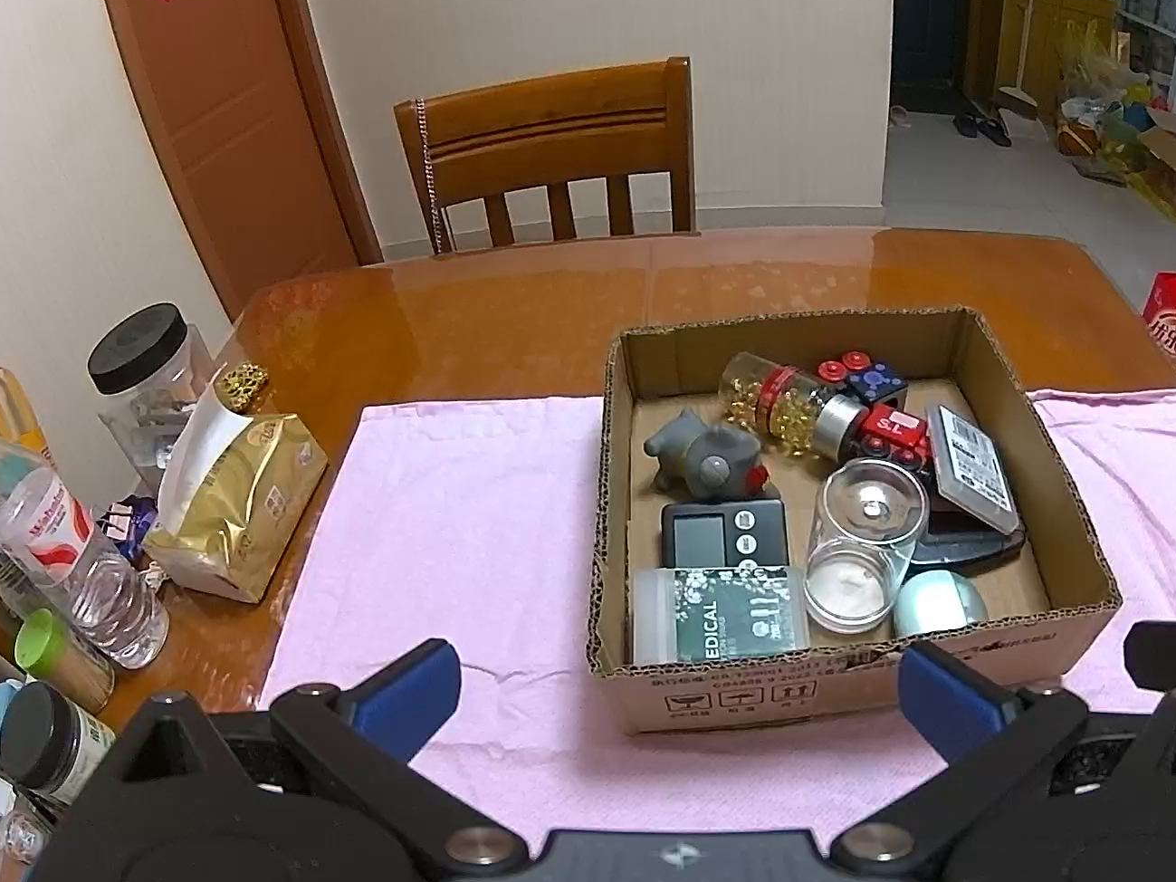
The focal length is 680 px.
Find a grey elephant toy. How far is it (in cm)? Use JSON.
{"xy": [720, 460], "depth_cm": 36.1}
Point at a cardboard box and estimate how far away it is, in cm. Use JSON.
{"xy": [679, 374], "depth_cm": 45.5}
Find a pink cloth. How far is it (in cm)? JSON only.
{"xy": [453, 529], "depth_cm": 42.0}
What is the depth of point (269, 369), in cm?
56.6
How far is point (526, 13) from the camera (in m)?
1.571
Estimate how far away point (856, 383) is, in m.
0.424
